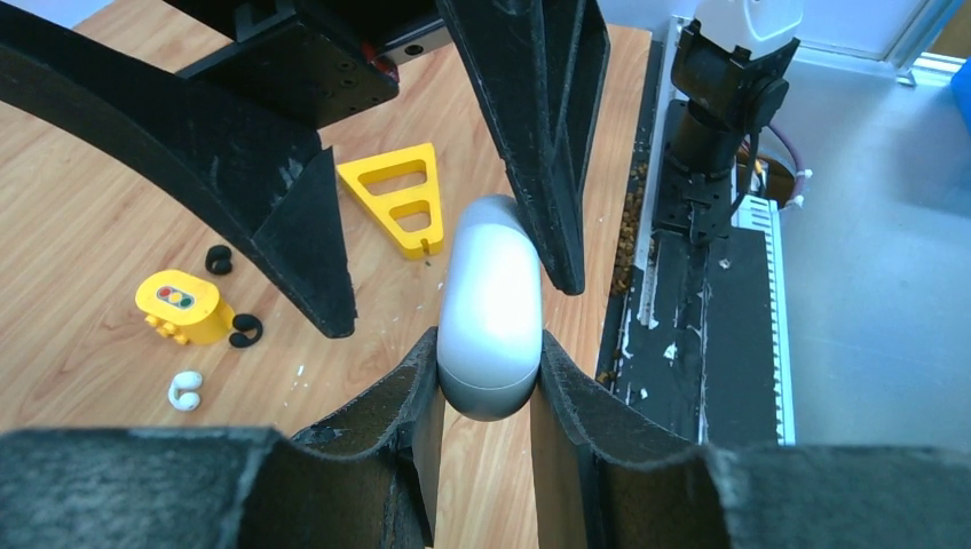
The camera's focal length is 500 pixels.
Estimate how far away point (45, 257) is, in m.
0.412
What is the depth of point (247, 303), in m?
0.395
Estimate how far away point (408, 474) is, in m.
0.072
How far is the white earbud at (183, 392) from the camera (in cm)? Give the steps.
Physical size ≈ 2.7 cm
Endpoints: (182, 411), (186, 371)
Size in pixels = √((186 - 182)² + (411 - 371)²) = 40 px
Distance = focal length × physical size / size in pixels = 500 × 2.7 / 40 = 33.8 cm
